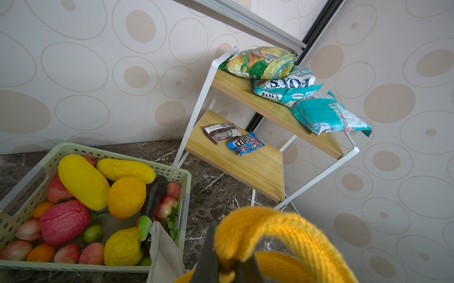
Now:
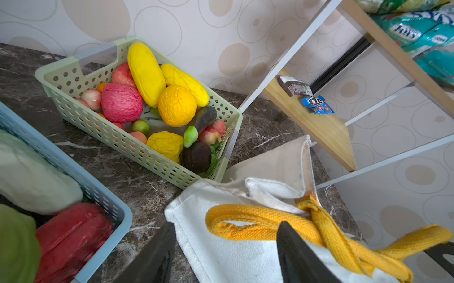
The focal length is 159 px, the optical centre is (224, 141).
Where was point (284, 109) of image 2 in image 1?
[209, 160]
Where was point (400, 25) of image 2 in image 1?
[263, 92]
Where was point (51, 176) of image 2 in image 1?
out of view
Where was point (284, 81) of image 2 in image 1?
[208, 132]
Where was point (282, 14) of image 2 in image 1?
[201, 72]
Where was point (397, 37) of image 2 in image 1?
[267, 98]
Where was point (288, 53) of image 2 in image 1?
[191, 120]
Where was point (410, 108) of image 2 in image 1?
hidden
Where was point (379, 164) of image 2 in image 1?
[295, 193]
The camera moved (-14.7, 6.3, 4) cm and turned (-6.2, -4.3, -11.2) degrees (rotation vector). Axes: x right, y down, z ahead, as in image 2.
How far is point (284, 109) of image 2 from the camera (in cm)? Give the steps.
Same point in image 1: (209, 160)
Lens distortion: small
Corrected for the turn = (209, 160) rotated by (6.2, 4.3, 11.2) degrees = (219, 141)
Shift in x = 219 - 284 = -65 px
Pixels from centre = 219 - 224 = -5 px
Depth = (focal length × move right - pixels from centre × move ahead) / shift = (159 × (-14.7) - (-5) × 4) / (-65) = (-2337.3 - (-20)) / (-65) = -2317.3 / (-65) = 35.7 cm
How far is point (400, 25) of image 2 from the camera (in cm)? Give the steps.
Same point in image 1: (263, 92)
Lens distortion: small, but non-square pixels can throw off triangulation
Depth ≈ 23.2 cm
